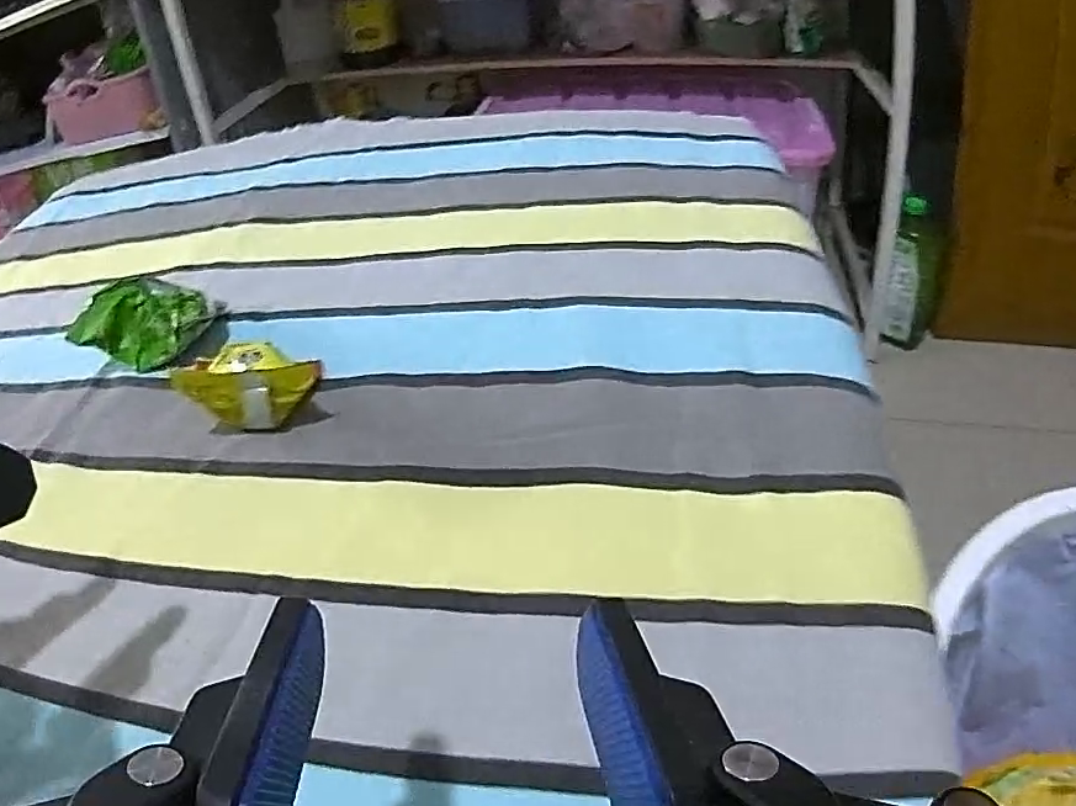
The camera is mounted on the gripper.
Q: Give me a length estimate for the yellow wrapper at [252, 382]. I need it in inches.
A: Around 2.2 in long.
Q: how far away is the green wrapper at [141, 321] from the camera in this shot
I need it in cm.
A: Somewhere near 33.3 cm.
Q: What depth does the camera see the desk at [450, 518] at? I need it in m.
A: That's 0.237 m.
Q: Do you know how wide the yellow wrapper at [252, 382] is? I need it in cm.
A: I'd say 3.4 cm.
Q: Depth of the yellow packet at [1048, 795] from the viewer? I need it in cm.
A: Estimated at 23.0 cm.
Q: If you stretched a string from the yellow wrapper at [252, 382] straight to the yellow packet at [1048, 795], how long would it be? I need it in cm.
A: 38.9 cm
